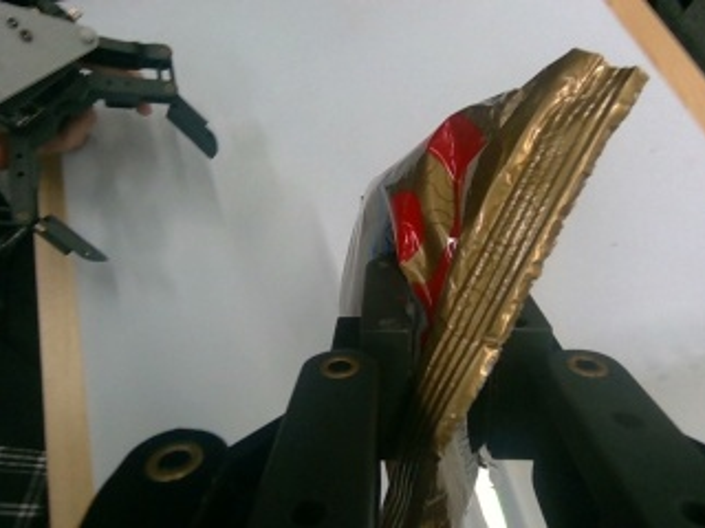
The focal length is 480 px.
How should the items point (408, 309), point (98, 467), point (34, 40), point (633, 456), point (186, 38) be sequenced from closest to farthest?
point (633, 456) → point (408, 309) → point (34, 40) → point (98, 467) → point (186, 38)

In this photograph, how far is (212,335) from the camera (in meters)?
0.323

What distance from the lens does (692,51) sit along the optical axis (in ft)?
4.206

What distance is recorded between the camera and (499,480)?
27.8 cm

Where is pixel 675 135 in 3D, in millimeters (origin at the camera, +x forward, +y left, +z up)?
(378, -271, 109)

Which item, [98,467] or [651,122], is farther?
[651,122]

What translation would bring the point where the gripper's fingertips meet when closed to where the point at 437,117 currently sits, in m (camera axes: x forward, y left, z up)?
(0.279, -0.052, 0.127)

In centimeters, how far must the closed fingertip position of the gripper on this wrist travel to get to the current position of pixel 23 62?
26.1

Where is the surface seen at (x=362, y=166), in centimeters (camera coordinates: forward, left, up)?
(37.3, -0.9, 7.6)

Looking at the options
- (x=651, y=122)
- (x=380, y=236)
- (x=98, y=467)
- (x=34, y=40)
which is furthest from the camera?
(x=651, y=122)

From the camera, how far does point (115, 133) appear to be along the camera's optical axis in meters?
0.388

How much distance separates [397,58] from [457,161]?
369 mm

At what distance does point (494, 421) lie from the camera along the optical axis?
80 mm

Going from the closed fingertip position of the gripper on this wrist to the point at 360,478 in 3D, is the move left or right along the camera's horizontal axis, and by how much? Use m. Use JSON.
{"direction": "left", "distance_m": 0.018}

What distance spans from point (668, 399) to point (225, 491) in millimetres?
329

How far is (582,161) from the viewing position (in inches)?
2.66

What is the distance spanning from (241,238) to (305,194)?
5.7 centimetres

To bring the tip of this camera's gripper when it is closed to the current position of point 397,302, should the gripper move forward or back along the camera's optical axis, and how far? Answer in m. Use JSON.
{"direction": "back", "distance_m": 0.025}

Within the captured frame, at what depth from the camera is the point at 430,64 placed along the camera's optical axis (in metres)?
0.412

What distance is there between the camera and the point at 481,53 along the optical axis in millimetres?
417

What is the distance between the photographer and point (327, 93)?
0.401m

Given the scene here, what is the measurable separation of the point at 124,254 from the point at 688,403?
0.394m

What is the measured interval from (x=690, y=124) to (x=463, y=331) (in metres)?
0.429

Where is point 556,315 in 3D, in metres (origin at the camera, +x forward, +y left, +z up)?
(0.320, -0.141, -0.036)

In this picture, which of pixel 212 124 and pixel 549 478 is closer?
pixel 549 478

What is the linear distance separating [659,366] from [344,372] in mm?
315

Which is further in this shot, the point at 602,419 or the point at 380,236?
the point at 380,236
